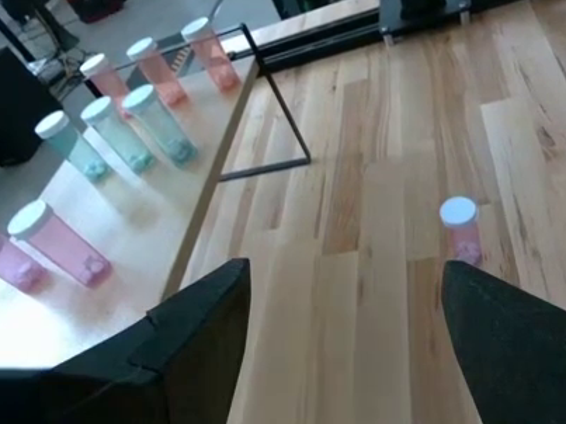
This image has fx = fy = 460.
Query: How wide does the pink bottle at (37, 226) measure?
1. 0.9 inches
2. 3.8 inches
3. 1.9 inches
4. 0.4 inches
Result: 1
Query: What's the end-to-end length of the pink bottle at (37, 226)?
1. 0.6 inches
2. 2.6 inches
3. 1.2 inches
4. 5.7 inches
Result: 2
